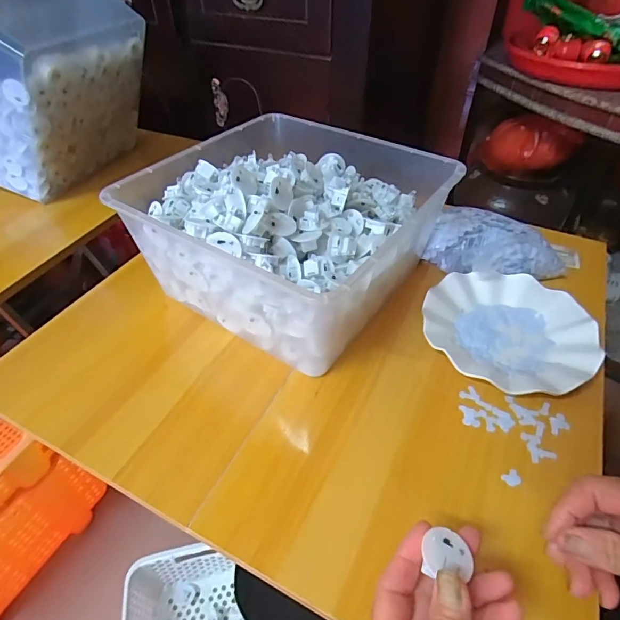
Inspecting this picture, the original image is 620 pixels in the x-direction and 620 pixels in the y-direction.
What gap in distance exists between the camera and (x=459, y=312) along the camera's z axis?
511mm

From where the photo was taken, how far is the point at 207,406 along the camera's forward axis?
0.450 meters

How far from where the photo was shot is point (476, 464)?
0.381 meters

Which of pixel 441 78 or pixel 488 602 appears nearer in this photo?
pixel 488 602

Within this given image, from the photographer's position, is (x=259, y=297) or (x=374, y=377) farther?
(x=374, y=377)

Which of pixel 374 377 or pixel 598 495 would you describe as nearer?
pixel 598 495

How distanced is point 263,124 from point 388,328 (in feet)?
1.126

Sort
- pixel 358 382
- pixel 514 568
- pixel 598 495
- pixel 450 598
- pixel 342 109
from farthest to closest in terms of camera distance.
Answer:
pixel 342 109 > pixel 358 382 > pixel 514 568 > pixel 598 495 > pixel 450 598

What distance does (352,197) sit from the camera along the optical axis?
48.1 cm

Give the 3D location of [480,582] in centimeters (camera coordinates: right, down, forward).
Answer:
(10.6, 17.0, 26.5)

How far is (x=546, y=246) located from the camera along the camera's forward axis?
21.63 inches

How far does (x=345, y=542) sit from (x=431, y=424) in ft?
0.448

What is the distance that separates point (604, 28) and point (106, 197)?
40.68 inches

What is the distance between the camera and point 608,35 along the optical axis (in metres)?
0.854

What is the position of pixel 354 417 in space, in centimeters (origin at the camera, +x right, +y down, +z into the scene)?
(4.4, 10.6, 41.7)

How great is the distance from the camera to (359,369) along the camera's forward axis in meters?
0.451

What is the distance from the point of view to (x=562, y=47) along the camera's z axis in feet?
2.960

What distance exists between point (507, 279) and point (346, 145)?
0.889ft

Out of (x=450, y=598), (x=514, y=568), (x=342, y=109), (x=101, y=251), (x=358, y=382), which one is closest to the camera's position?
(x=450, y=598)

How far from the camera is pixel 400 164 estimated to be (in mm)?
542

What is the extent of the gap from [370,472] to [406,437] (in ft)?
0.165

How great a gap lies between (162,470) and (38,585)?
2.061 feet

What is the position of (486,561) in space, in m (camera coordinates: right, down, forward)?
(0.136, 0.193, 0.327)
